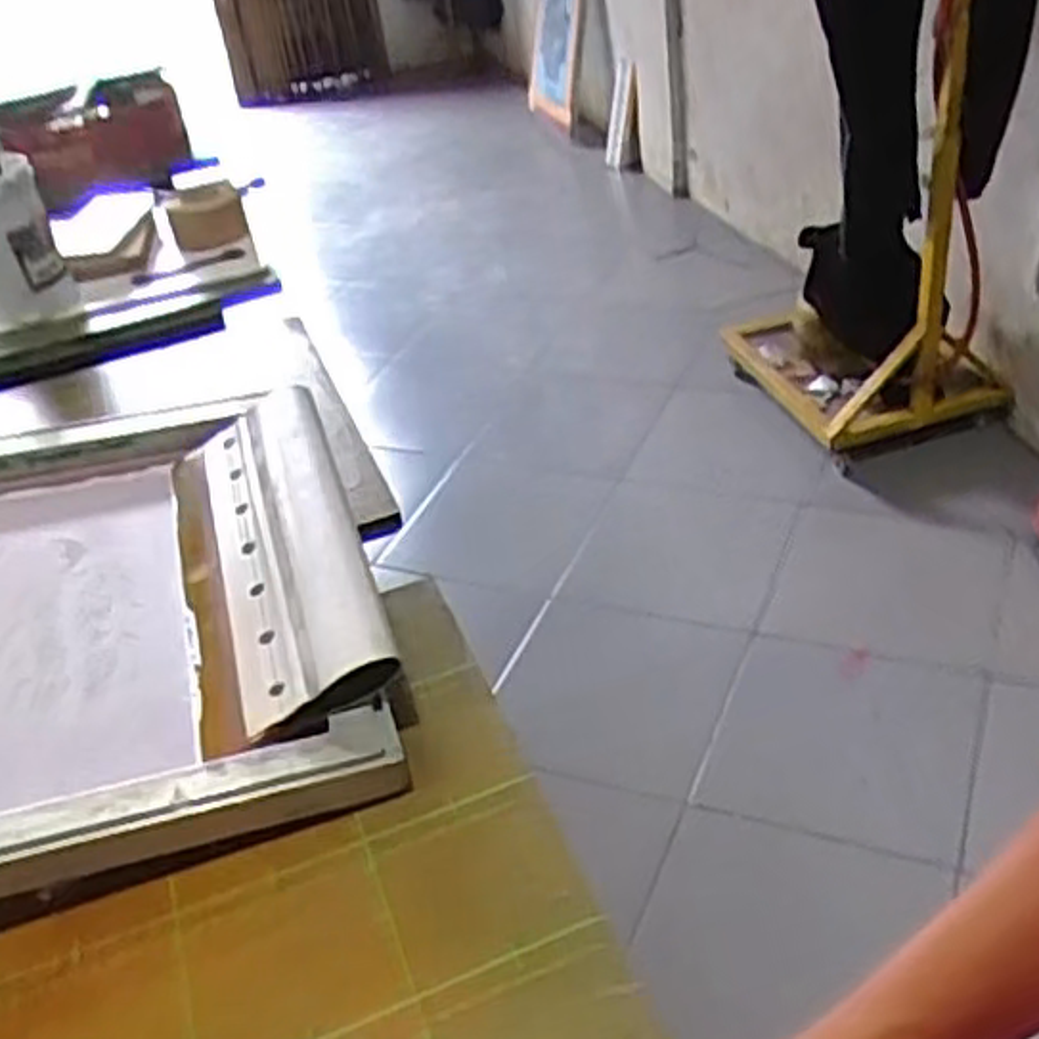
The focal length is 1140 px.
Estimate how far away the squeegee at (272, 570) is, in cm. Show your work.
Edges: (221, 428), (321, 731)
Actual span ≈ 22.5 cm
Apparent span = sqrt((321 - 221)^2 + (731 - 428)^2) = 319 px
Distance = focal length * actual span / apparent span = 1140 * 22.5 / 319 = 80.4 cm
